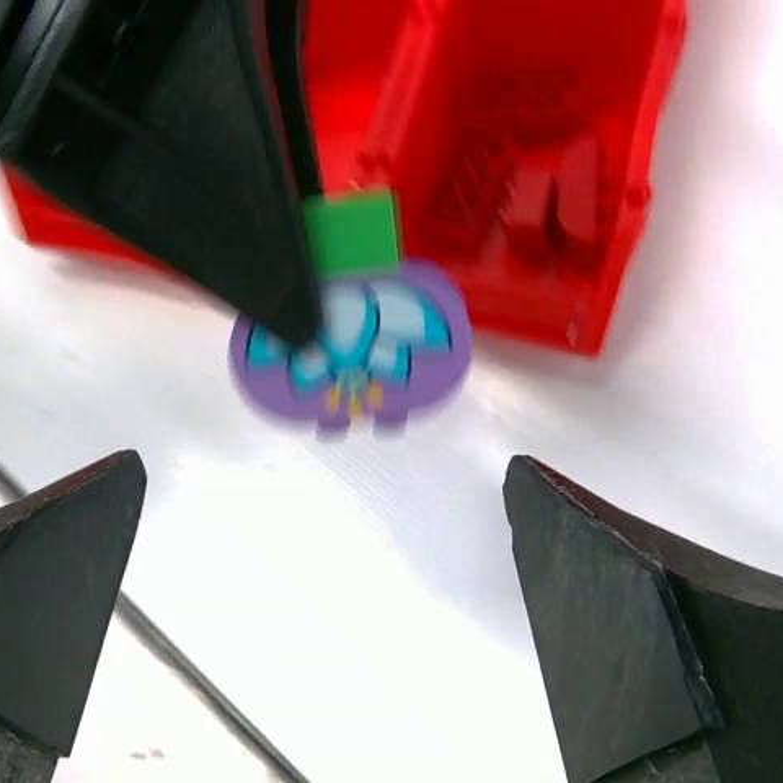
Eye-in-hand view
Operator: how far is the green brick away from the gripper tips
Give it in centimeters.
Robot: about 5.8 cm
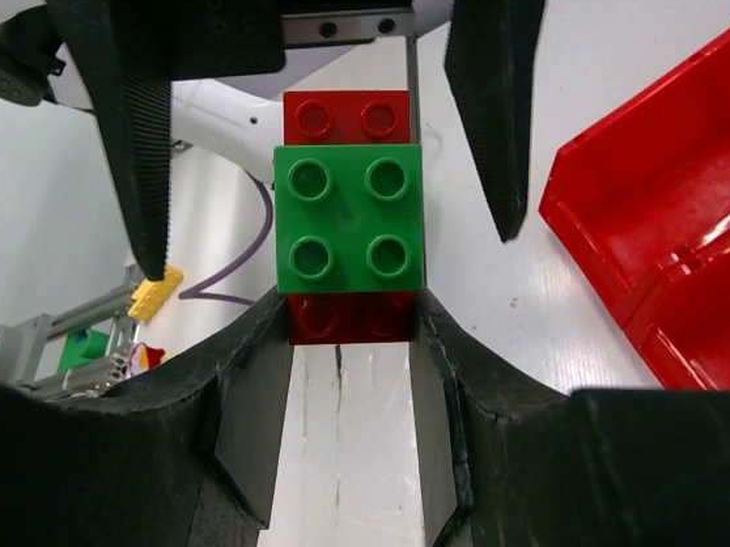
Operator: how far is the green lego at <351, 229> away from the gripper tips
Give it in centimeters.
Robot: about 3.5 cm
